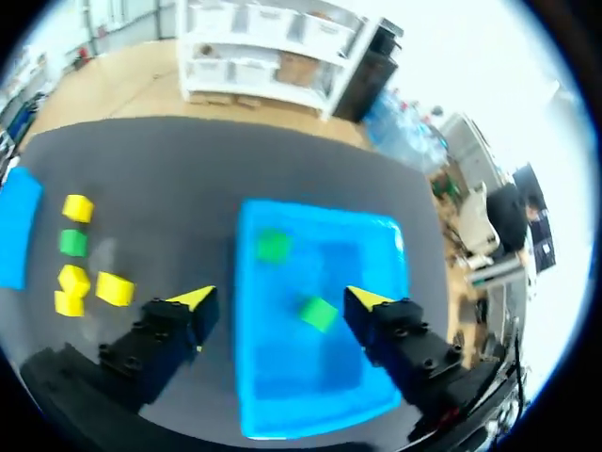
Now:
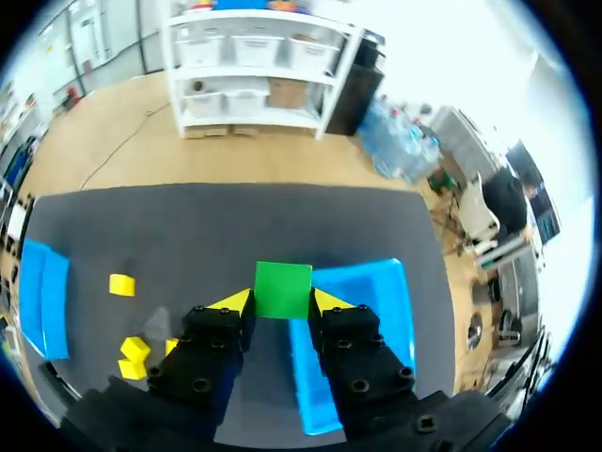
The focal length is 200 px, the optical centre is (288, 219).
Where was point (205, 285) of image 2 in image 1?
[157, 216]
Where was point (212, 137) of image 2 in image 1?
[214, 105]
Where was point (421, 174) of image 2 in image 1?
[425, 173]
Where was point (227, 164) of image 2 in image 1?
hidden
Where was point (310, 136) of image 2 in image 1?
[315, 116]
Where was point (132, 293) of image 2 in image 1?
[86, 219]
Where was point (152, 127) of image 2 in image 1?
[157, 89]
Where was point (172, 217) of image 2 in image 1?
[144, 146]
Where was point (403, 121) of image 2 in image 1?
[412, 117]
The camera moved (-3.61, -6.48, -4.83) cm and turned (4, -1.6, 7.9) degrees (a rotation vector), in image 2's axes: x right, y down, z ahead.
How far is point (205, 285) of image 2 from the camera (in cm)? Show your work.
In image 1: (157, 216)
Lens distortion: too large to triangulate
Estimated depth ~ 26.7 cm
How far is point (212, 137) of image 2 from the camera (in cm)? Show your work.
In image 1: (214, 105)
Lens distortion: too large to triangulate
Estimated depth ~ 137.0 cm
